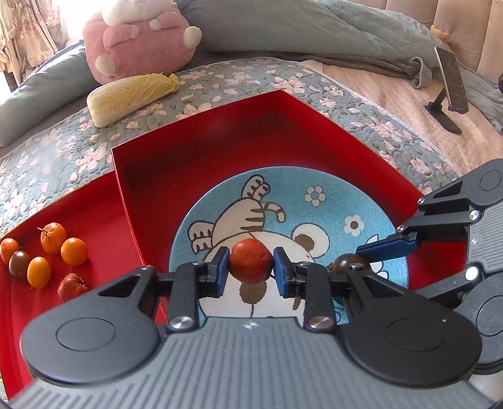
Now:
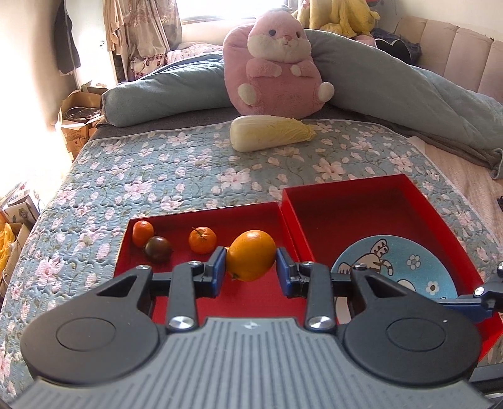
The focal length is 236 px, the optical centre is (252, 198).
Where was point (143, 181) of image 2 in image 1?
[18, 193]
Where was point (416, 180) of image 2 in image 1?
[311, 99]
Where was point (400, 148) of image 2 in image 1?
[287, 72]
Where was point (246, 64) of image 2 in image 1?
[103, 36]
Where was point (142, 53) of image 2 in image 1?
[32, 63]
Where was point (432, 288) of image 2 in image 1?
[354, 225]
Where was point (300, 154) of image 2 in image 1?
[162, 109]
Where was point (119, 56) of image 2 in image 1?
[11, 73]
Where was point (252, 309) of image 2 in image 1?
hidden
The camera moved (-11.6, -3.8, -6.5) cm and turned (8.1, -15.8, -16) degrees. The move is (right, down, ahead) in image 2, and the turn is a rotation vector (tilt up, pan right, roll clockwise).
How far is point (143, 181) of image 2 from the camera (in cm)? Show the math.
Same point in image 1: (18, 193)
Lens distortion: too large to triangulate
Depth ≈ 46.3 cm
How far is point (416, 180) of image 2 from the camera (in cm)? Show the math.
Same point in image 1: (311, 99)
Lens distortion: too large to triangulate
Depth ≈ 44.4 cm
